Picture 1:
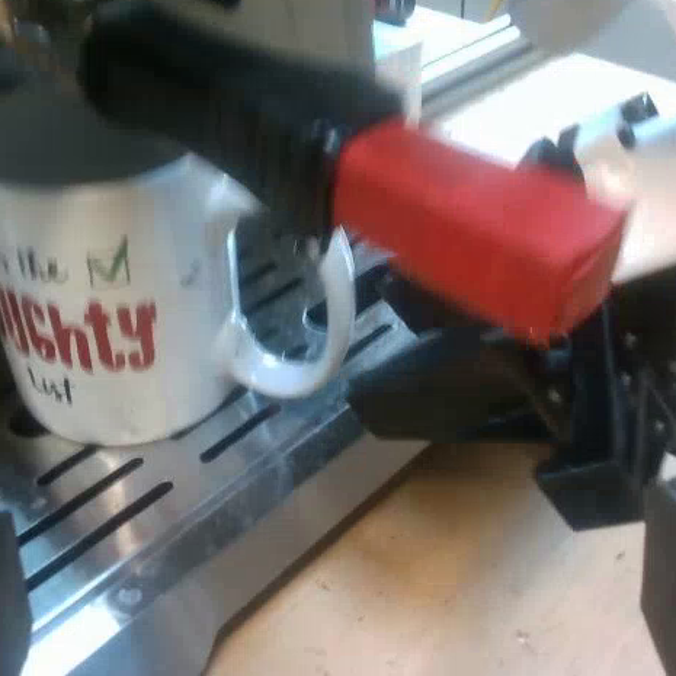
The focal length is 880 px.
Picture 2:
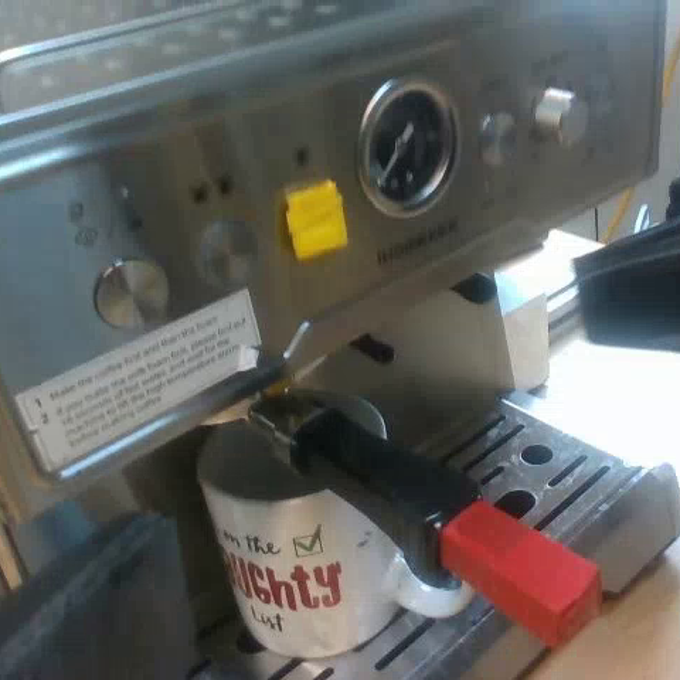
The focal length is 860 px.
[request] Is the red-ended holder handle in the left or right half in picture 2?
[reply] right
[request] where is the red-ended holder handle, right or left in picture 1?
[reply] right
